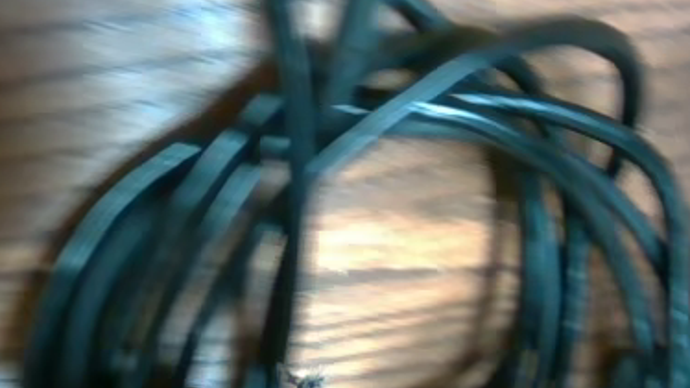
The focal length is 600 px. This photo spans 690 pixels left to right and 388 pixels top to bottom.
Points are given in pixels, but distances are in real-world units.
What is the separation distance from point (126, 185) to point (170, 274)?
1.7cm

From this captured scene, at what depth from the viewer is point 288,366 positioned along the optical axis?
0.12 metres

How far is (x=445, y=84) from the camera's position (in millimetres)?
106

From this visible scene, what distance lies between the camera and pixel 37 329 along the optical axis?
9.0cm

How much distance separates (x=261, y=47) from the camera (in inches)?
3.95

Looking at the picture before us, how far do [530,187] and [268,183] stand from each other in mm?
60

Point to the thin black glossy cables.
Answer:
(104, 266)

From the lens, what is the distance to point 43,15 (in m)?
0.08

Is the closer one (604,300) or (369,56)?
(369,56)

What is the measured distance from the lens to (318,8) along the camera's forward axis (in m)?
0.10

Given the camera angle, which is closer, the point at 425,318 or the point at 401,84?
the point at 401,84

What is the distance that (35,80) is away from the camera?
0.08 meters

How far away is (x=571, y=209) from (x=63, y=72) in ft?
0.35

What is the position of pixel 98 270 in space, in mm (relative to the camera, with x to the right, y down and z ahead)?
(-39, 12, 91)

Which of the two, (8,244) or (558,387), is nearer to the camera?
(8,244)

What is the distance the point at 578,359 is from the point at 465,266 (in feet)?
0.17

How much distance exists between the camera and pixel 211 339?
10.7 centimetres

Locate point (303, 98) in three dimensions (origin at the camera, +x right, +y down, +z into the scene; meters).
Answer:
(-0.007, -0.015, 0.098)
